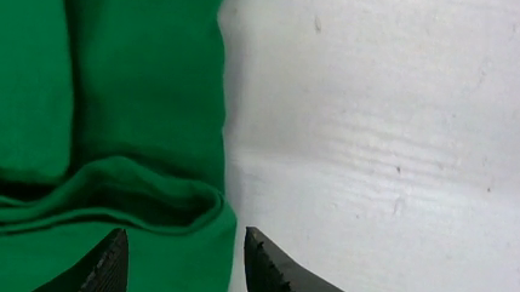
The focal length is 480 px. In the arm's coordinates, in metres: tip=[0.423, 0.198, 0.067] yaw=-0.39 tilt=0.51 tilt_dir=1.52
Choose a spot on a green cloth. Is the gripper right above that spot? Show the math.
Green cloth: pixel (7, 43)
Where the gripper would land: (204, 181)
Error right in the picture ≈ -0.073 m
Error up in the picture ≈ 0.050 m
Picture right, in the arm's axes = (cos(yaw), sin(yaw)) = (cos(-0.39), sin(-0.39)) = (0.925, -0.380)
Picture up, in the arm's axes = (-sin(yaw), cos(yaw)) = (0.380, 0.925)
Move = error right * picture right + error up * picture up = -0.073 * (0.925, -0.380) + 0.050 * (0.380, 0.925) = (-0.049, 0.074) m
New position = tip + move = (0.423, 0.198) + (-0.049, 0.074) = (0.374, 0.272) m
Distance to move = sqrt((-0.049)^2 + 0.074^2) = 0.089 m
Lined up (within 0.02 m)? 0.089 >= 0.02, so no
